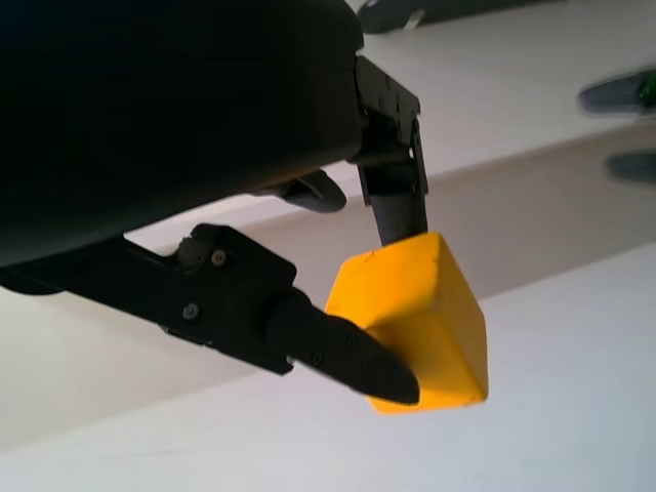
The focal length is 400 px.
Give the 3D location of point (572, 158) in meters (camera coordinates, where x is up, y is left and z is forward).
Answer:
(0.111, -0.323, 0.524)

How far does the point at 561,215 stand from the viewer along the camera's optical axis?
51.2cm

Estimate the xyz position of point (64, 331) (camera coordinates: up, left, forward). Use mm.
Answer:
(-91, 268, 407)

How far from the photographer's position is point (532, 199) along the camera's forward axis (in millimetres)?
512

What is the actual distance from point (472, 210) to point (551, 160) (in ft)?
0.436

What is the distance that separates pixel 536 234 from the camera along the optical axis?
0.503m

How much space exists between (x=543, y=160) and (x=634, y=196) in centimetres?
13.5

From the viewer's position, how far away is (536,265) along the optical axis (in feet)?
1.634

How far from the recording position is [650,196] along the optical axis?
528 mm

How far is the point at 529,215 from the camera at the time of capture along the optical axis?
1.662ft

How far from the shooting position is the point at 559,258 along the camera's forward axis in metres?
0.503

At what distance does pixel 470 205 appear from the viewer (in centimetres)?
49.9

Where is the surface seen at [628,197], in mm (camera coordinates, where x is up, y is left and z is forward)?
(60, -399, 526)

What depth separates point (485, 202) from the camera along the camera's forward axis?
50.2 cm
